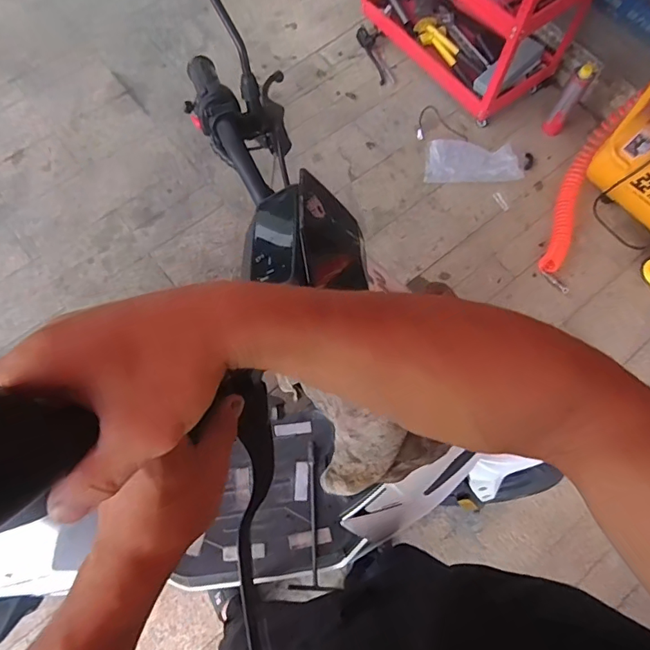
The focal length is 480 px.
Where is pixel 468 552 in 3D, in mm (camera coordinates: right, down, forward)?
(359, 571, 1213)

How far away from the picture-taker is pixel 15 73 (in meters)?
1.69

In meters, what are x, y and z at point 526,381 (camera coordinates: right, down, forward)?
(0.102, 0.029, 0.246)

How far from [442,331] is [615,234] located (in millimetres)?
1465

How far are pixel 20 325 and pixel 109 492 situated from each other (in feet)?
4.69

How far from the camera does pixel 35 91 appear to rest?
166.8 centimetres

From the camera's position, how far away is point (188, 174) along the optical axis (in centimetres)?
156.6

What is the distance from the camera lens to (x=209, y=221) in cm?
151.1

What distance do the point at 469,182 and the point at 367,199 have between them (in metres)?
0.32

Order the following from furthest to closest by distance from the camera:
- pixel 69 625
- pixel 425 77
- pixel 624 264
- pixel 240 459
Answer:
pixel 425 77 > pixel 624 264 > pixel 240 459 > pixel 69 625

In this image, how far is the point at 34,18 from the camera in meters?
1.79

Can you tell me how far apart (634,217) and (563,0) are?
24.46 inches

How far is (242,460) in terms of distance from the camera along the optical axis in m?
1.02

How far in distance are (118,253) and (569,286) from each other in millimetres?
1368

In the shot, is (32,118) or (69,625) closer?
(69,625)

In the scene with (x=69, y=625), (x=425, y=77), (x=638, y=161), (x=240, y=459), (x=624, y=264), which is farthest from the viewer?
(x=425, y=77)

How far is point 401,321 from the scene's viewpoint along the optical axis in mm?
242

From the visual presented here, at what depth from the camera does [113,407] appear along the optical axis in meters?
0.20

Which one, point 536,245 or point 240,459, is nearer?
point 240,459

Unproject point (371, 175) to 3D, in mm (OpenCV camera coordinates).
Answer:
(148, -473, 1529)

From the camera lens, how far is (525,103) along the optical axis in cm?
158.9

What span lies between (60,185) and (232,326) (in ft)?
5.36

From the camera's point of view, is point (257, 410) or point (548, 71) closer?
point (257, 410)
